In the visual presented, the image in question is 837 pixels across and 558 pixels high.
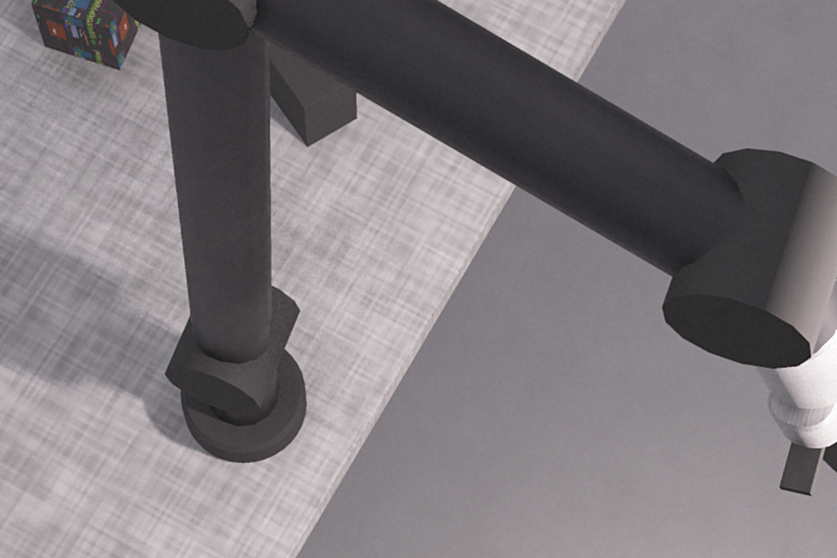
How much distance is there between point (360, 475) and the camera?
2.404 meters

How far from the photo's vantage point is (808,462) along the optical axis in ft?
3.876

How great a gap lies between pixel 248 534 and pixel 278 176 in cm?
31.3

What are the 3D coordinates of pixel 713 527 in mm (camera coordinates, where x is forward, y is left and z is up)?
(2386, -336, -283)

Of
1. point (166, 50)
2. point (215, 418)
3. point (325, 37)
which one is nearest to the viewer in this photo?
point (325, 37)

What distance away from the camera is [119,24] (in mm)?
1771

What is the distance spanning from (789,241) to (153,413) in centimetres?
80.9

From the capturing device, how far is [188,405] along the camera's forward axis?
5.459 feet

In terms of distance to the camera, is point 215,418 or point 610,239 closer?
point 610,239

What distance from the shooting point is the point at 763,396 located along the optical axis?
244.7 cm

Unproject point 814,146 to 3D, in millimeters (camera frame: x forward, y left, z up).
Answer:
(2570, -485, 163)

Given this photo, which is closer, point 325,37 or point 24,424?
point 325,37

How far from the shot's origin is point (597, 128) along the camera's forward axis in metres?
1.004

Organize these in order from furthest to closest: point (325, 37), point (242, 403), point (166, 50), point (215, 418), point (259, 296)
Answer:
point (215, 418)
point (242, 403)
point (259, 296)
point (166, 50)
point (325, 37)

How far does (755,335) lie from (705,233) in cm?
5.7

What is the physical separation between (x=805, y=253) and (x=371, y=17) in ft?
0.773

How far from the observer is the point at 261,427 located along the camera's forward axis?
165.8 cm

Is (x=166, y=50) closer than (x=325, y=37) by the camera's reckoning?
No

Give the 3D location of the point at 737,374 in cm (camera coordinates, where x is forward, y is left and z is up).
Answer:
(245.6, -37.3, -11.2)

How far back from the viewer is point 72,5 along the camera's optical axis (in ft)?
5.749

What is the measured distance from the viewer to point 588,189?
1.007 metres

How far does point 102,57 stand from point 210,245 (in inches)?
21.17

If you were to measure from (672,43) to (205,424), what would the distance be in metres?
1.154
